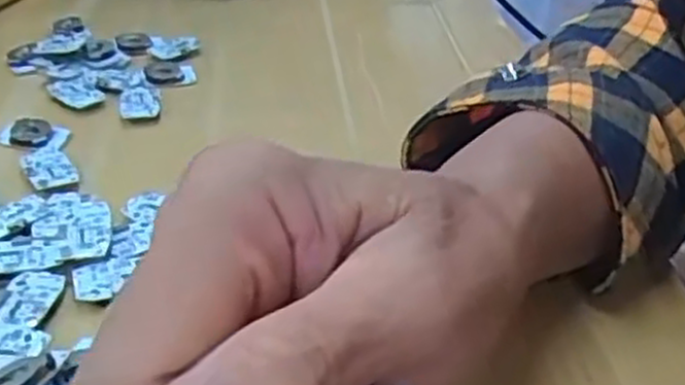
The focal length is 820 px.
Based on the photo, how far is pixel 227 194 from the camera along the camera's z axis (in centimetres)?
16.4

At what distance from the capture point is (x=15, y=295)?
0.920ft

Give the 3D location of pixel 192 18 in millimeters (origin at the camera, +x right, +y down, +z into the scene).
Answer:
(-97, -113, 527)

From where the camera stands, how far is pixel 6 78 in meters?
0.421

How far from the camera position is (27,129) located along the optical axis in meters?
0.368

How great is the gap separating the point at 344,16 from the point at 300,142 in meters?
0.108

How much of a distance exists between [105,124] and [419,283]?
262 millimetres

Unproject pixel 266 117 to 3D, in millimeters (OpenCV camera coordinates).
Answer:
(-56, -56, 606)

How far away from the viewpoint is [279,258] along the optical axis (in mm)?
162

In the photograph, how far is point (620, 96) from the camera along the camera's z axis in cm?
28.7

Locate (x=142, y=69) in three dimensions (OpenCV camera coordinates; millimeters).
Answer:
(-103, -64, 425)

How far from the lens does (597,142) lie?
0.873 feet

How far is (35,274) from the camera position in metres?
0.289

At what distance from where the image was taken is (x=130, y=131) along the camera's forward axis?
1.249 ft

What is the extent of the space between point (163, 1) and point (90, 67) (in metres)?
0.117

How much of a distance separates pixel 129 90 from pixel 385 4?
26.0 cm
